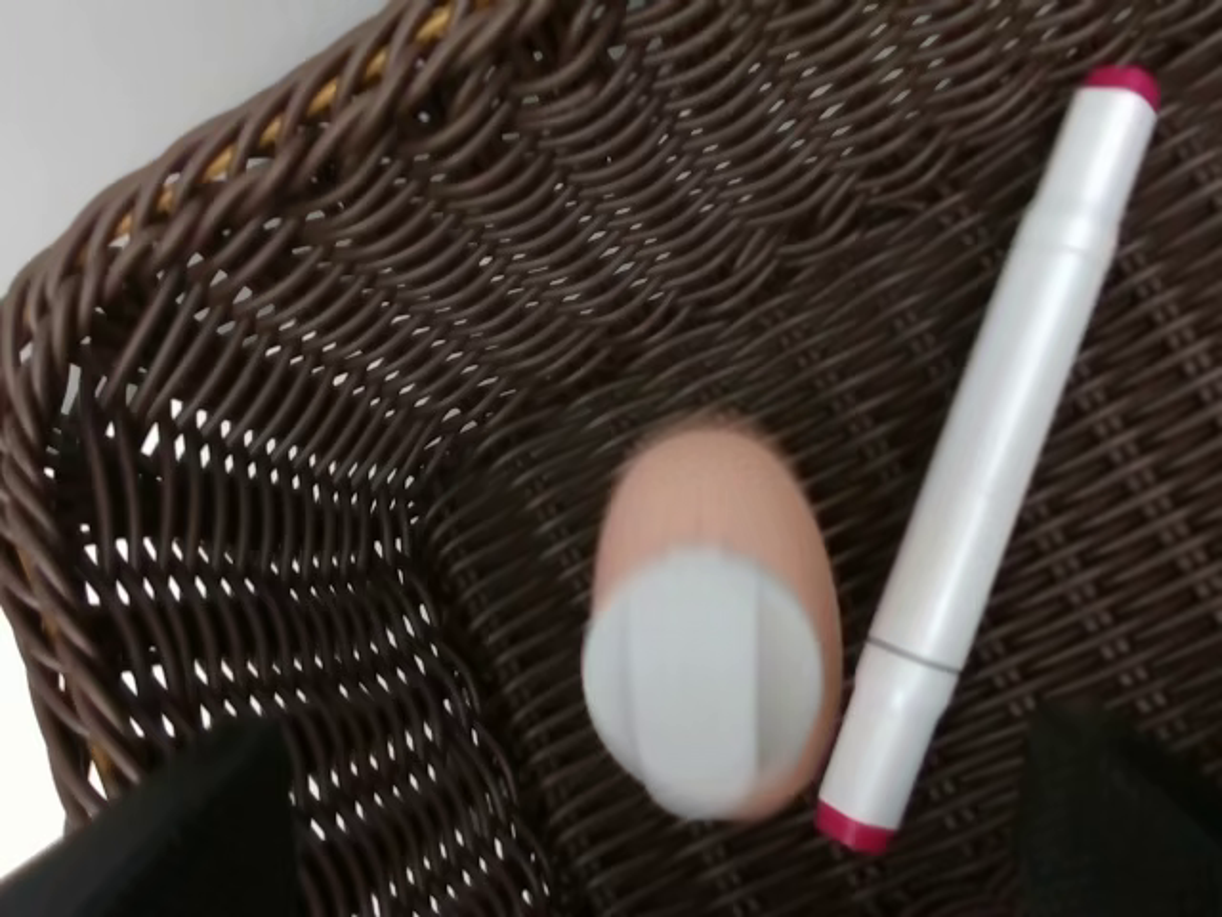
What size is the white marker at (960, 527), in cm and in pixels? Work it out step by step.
Actual size ≈ 15.4 cm
Opposite edges: (845, 843), (1128, 68)
Size in pixels = √((1128 − 845)² + (843 − 68)²) = 825 px
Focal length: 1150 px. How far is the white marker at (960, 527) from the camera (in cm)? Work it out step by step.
Depth = focal length × actual size ÷ size in pixels = 1150 × 15.4 ÷ 825 = 21.5 cm
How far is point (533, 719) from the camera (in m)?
0.25
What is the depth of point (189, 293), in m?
0.20
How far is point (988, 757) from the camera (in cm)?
22.8
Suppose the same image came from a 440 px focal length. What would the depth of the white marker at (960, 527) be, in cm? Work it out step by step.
Depth = focal length × actual size ÷ size in pixels = 440 × 15.4 ÷ 825 = 8.2 cm
